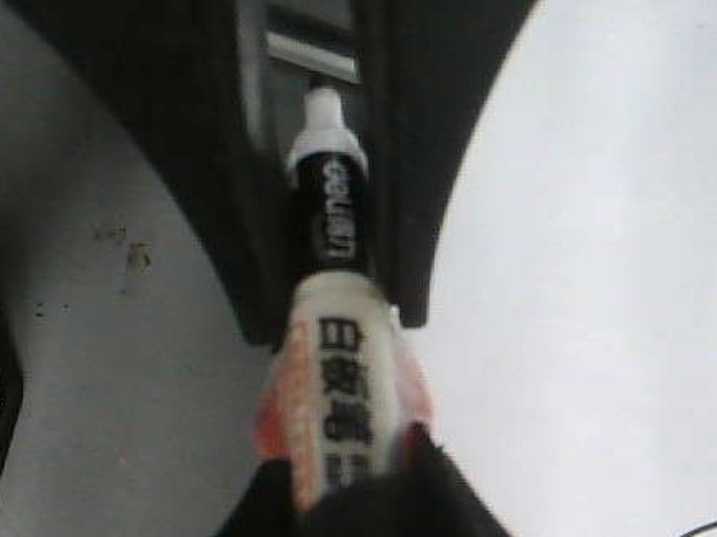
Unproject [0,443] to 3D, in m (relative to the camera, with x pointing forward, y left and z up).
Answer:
(0.948, 0.420, -0.206)

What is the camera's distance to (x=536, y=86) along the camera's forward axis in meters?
0.42

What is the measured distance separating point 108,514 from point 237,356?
259mm

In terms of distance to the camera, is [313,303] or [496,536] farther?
[313,303]

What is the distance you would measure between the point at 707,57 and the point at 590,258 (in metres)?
0.10

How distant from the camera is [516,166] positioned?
414 mm

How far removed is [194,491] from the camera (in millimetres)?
1049

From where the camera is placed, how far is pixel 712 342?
0.33m

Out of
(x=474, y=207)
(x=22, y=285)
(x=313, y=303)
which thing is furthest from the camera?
(x=22, y=285)

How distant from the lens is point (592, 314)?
36.2 cm

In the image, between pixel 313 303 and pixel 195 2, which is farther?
pixel 313 303

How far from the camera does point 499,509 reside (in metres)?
0.36

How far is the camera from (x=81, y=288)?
105.9 cm

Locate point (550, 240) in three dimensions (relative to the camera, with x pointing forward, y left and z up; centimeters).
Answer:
(38.7, -9.1, 1.3)

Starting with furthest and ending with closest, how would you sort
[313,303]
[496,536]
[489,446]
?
1. [489,446]
2. [313,303]
3. [496,536]

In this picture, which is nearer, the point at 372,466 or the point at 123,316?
the point at 372,466

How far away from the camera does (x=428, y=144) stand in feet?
0.36

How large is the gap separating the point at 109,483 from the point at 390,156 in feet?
3.27

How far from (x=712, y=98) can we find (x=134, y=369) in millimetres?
853

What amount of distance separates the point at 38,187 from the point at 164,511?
452mm

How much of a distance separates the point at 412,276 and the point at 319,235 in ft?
0.06

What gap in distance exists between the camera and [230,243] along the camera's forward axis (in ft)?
0.39

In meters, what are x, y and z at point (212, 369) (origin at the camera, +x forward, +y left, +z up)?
(1.094, 0.198, -0.137)
